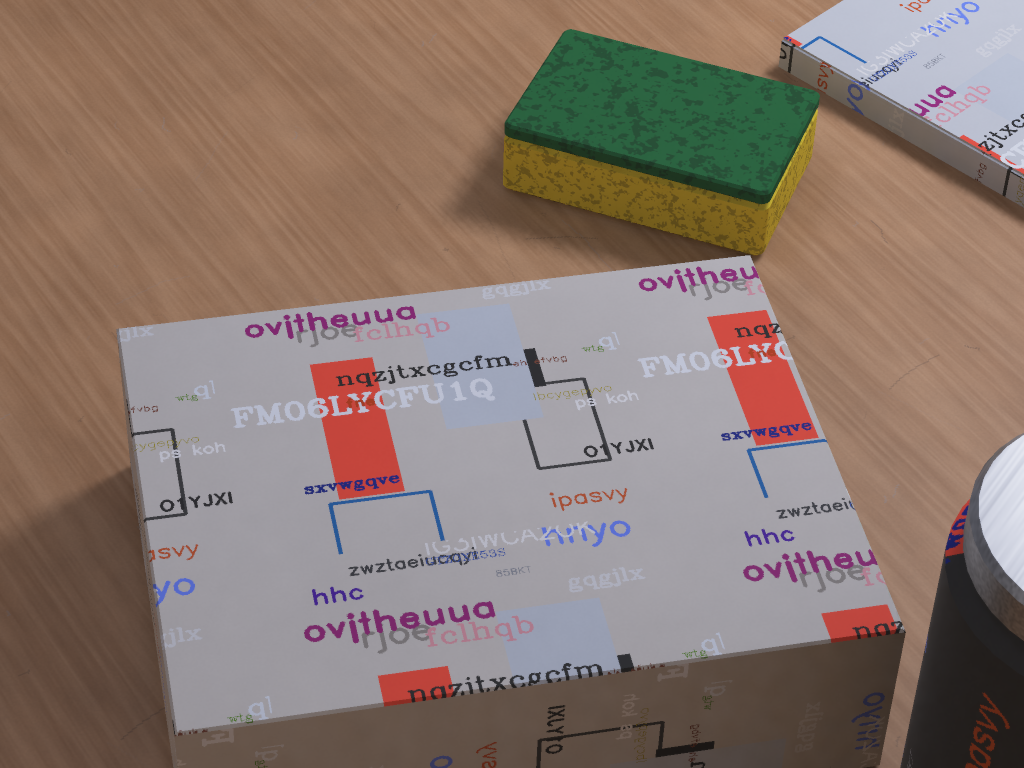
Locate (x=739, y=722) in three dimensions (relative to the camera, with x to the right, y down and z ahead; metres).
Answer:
(0.065, 0.097, 0.749)

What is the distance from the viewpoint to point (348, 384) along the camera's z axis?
802mm

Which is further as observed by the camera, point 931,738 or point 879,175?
point 879,175

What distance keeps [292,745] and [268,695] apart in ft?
0.051

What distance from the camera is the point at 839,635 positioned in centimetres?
73.4

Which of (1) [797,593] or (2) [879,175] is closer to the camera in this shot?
(1) [797,593]

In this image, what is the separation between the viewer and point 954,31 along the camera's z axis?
1.026 meters

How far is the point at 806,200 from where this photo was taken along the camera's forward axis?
0.969 metres

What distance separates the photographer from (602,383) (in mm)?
806

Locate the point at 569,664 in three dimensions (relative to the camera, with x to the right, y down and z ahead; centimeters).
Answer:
(1.6, 7.7, 72.4)

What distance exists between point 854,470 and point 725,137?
14.5cm

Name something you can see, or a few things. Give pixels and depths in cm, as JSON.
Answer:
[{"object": "box", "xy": [504, 533], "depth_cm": 75.9}]

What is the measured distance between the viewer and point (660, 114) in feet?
3.131

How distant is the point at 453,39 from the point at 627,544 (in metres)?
0.339

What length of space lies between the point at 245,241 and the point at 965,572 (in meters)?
0.369

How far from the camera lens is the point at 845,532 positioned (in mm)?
763

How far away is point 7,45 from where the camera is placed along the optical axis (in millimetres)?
1026

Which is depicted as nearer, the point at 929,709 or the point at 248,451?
the point at 929,709
